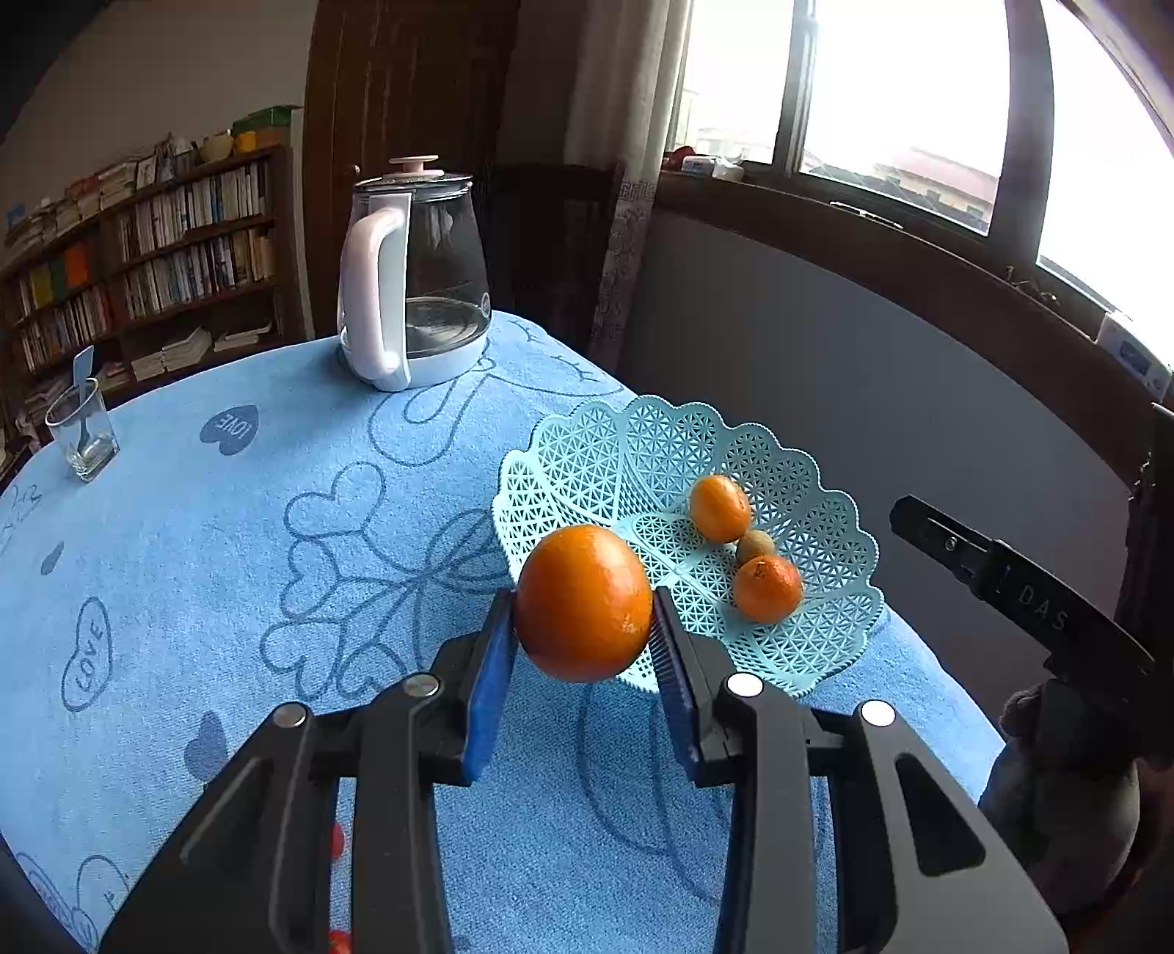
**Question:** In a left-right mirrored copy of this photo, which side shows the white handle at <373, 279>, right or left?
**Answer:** right

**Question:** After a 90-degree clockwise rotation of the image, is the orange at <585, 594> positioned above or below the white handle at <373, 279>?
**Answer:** below

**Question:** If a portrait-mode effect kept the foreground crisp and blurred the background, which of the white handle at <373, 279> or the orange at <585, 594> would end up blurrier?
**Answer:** the white handle

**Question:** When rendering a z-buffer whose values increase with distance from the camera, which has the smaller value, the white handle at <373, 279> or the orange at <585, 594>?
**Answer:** the orange

